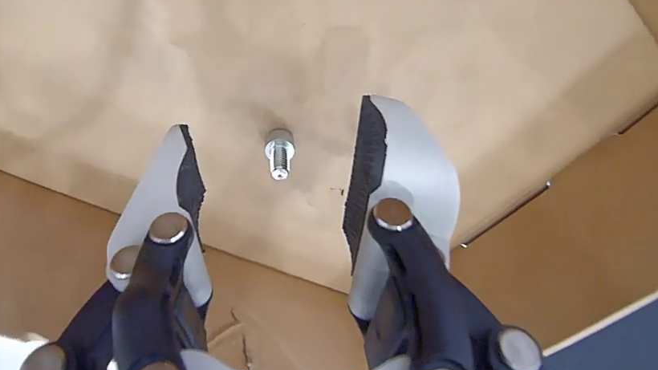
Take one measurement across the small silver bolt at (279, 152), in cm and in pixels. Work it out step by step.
Physical size ≈ 2.1 cm
Edge pixels: (279, 128), (279, 180)
Size in the image = 180 - 128 = 52 px
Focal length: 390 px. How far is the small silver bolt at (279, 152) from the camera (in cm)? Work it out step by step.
Distance from the camera = focal length * physical size / size in the image = 390 * 2.1 / 52 = 15.8 cm
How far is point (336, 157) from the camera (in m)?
0.170
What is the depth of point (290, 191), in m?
0.182
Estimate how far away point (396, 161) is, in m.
0.096
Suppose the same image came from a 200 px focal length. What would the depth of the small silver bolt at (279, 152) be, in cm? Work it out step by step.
Distance from the camera = focal length * physical size / size in the image = 200 * 2.1 / 52 = 8.1 cm
